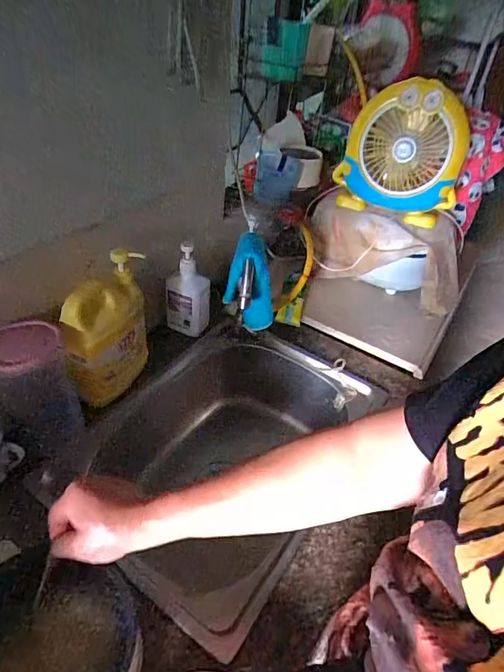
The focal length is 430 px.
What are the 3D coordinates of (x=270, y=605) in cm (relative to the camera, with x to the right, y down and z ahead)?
(2.3, 34.0, 53.9)

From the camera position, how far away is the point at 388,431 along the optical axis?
0.362 m

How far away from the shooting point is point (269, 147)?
108.6 centimetres

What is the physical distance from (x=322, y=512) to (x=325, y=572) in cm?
25.4

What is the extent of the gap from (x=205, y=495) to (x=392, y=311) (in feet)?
2.694

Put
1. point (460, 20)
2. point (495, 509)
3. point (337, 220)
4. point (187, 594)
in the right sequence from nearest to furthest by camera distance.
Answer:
point (495, 509) < point (187, 594) < point (337, 220) < point (460, 20)

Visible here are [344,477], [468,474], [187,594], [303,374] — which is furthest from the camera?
[303,374]

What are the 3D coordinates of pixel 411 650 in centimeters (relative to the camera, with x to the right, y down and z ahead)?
(9.0, 17.8, 24.2)

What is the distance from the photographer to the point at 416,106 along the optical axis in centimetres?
88.4

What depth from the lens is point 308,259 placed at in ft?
3.227

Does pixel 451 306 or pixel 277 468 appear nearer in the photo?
pixel 277 468

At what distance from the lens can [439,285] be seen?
100.2 centimetres

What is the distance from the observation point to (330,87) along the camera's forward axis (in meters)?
1.267

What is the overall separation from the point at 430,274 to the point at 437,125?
31.1 cm

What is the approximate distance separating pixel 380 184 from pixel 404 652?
93.0 cm

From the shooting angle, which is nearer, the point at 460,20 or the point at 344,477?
the point at 344,477

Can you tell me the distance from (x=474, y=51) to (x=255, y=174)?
1167mm

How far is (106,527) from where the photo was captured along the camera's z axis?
376 mm

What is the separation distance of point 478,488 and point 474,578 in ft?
0.158

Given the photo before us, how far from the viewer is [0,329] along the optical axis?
0.577m

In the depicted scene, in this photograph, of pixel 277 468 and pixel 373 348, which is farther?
pixel 373 348

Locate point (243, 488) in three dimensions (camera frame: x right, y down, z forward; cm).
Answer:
(-0.7, 13.8, 38.9)

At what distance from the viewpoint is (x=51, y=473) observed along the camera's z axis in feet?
2.054
